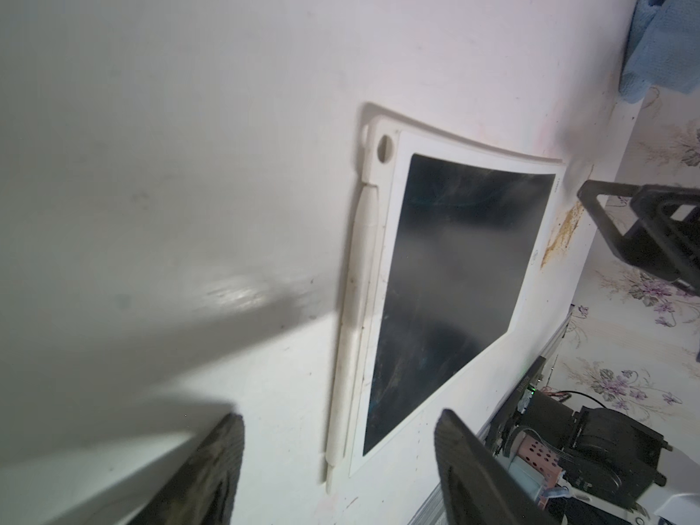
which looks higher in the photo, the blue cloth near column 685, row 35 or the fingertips The blue cloth near column 685, row 35.
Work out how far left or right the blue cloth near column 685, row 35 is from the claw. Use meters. right by 0.310
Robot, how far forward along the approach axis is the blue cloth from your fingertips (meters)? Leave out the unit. 0.258
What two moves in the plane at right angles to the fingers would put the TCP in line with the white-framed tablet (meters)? right by 0.073 and up by 0.041
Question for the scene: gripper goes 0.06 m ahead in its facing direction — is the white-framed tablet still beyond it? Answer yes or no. Yes.
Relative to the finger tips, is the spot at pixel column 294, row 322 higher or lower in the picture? Higher.
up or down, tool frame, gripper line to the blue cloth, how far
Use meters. up by 0.137
